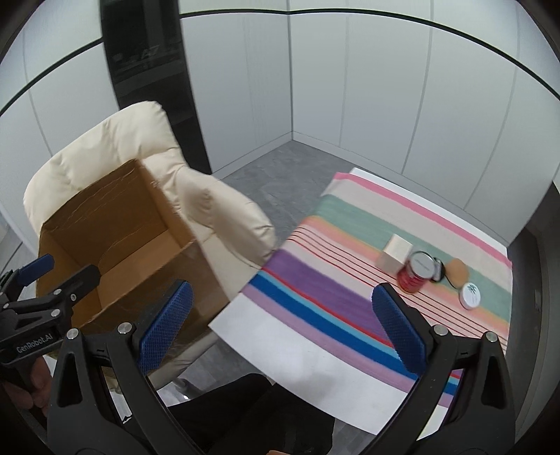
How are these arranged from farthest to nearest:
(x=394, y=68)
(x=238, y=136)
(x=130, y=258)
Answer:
(x=238, y=136)
(x=394, y=68)
(x=130, y=258)

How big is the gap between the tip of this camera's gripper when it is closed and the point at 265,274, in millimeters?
250

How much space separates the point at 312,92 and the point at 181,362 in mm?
1537

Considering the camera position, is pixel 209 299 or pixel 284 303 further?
pixel 284 303

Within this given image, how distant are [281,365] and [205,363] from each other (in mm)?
547

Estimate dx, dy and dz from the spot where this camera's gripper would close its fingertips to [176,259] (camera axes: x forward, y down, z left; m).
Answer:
(0.072, 0.003, 0.109)

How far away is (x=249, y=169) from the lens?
4.615 feet

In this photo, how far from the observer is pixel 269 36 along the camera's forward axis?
3.147 feet

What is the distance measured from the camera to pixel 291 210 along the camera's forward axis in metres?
1.129

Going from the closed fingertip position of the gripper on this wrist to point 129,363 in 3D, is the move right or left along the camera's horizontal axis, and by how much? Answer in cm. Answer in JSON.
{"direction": "left", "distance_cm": 4.9}

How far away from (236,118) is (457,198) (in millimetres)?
1417

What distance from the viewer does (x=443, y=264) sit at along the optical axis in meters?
0.355

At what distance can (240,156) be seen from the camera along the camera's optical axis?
136.3 centimetres

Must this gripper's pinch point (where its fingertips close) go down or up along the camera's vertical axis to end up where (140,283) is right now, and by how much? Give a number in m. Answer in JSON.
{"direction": "down", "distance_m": 0.026}

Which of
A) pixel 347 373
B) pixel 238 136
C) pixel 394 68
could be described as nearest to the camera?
pixel 347 373

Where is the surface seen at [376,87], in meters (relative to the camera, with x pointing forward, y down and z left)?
(0.952, -0.745, -0.531)

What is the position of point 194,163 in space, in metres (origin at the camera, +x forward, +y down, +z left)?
(1.132, -0.327, 0.491)

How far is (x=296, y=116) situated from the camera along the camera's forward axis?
4.885 ft

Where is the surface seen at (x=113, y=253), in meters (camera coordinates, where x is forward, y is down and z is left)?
(0.409, 0.080, 0.413)

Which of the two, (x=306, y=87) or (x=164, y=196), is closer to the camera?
(x=164, y=196)

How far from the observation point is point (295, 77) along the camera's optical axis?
1267 millimetres

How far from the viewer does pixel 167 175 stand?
1.671 feet

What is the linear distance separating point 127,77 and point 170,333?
1.030 metres

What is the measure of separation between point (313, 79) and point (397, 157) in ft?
2.417

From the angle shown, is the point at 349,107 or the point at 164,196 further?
the point at 349,107

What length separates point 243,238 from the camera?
1.360 feet

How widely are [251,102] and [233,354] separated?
4.355 feet
